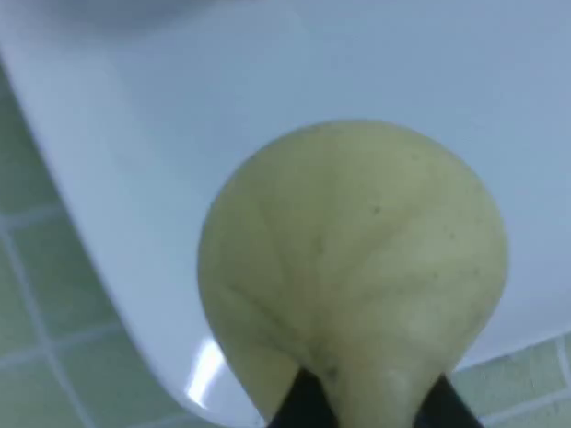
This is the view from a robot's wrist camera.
**what is distance of the point at column 331, row 305 to the camera**
Approx. 97 mm.

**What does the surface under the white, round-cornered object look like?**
It is a greenish surface with a grid of paler lines, like tiles.

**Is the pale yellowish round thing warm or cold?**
I can't tell its temperature from a photo.

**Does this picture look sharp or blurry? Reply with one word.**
Blurry

**Checking: how far is the point at column 295, row 339 from my camera right now?**
Approx. 100 mm.

**How far from the camera would you say the point at column 308, row 17 is?**
Approx. 232 mm.

**Given the point at column 351, row 248 and the point at column 82, row 359, return the one closer to the camera.**
The point at column 351, row 248.

